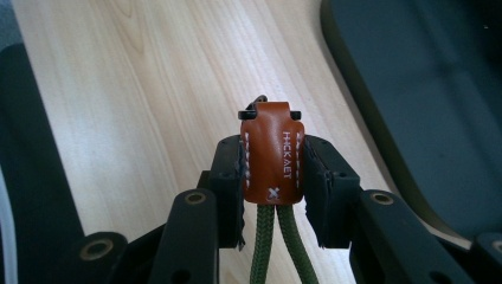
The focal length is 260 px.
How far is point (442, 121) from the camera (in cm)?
23.5
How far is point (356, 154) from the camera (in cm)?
23.1
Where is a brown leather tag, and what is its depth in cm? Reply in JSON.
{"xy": [272, 134], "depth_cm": 8.5}
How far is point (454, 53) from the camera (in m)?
0.245
